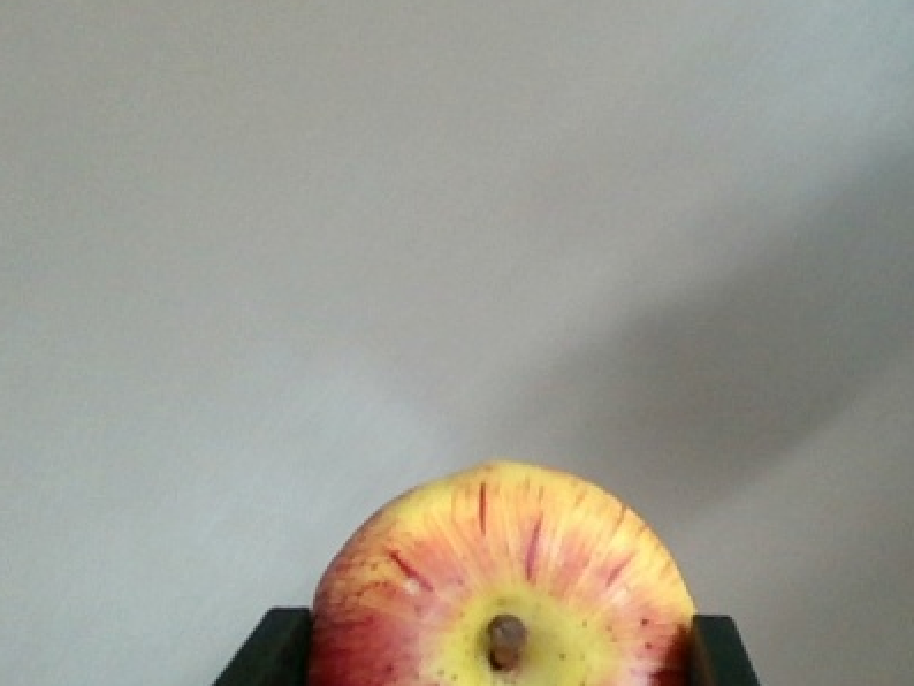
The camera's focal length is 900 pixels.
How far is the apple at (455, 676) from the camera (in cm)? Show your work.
Physical span ≈ 6.2 cm
Opposite edges: (307, 676), (684, 676)
Apparent span = 684 - 307 = 377 px
Distance = focal length * physical span / apparent span = 900 * 6.2 / 377 = 14.8 cm
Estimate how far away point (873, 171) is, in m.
0.32
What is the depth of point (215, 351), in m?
0.33
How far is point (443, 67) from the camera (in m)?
0.32
